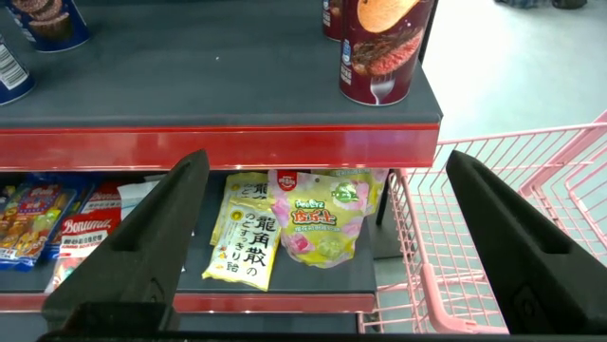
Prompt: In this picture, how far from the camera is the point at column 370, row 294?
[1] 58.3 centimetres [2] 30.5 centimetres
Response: [1] 58.3 centimetres

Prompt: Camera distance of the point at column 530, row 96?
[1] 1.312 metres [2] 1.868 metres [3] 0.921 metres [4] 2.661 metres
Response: [2] 1.868 metres

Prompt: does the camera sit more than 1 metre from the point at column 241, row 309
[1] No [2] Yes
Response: [1] No

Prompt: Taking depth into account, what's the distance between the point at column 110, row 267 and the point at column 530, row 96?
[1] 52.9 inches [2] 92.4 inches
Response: [2] 92.4 inches

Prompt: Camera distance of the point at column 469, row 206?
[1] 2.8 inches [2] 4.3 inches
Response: [2] 4.3 inches

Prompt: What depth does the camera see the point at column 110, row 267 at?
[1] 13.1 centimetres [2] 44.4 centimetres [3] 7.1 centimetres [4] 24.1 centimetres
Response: [3] 7.1 centimetres

